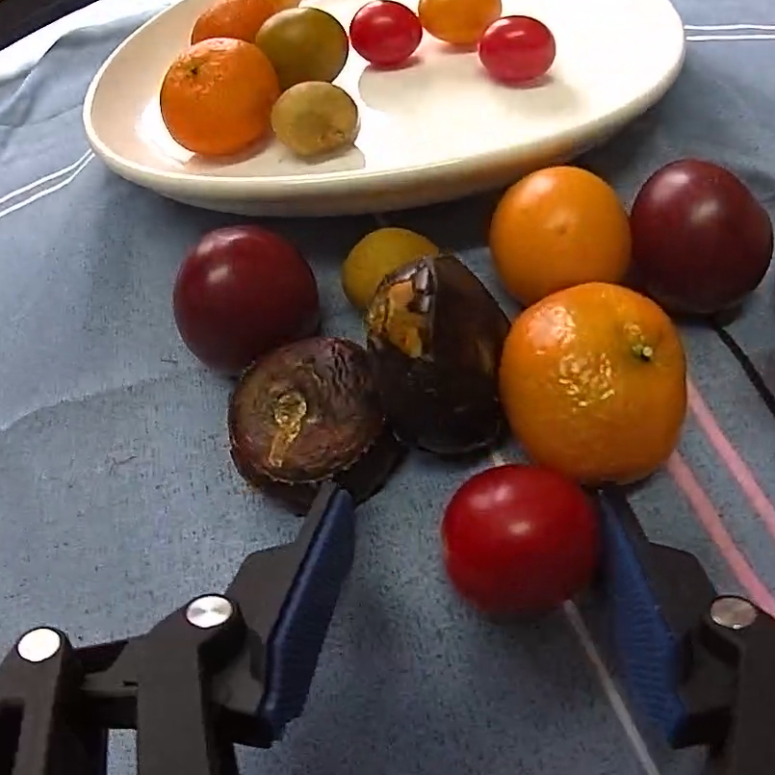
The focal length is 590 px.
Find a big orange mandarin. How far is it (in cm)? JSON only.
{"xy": [592, 365], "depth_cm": 11.0}
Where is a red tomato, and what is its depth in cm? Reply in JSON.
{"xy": [517, 529], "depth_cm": 10.0}
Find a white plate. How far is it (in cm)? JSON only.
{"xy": [442, 130], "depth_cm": 20.4}
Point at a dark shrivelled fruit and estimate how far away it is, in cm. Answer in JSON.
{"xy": [303, 417], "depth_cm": 12.3}
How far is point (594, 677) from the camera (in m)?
0.104
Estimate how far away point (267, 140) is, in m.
0.205
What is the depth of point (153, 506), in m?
0.130
